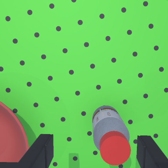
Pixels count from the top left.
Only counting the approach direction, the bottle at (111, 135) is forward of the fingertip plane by 17 millimetres.
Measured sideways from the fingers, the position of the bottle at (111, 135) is 15 millimetres right.
